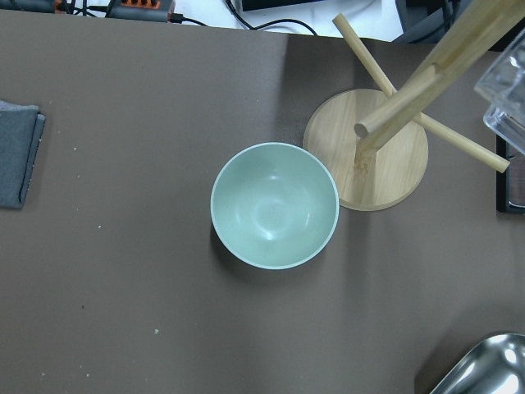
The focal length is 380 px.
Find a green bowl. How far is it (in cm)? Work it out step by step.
Pixel: (276, 199)
Opposite edges: (211, 206), (338, 206)
Size in the image = 338 - 211 = 127 px
Physical size ≈ 13.3 cm
Distance = focal length * physical size / size in the image = 380 * 13.3 / 127 = 39.8 cm
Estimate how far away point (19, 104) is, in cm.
47.0
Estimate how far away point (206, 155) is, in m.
0.461
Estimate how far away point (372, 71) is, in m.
0.320
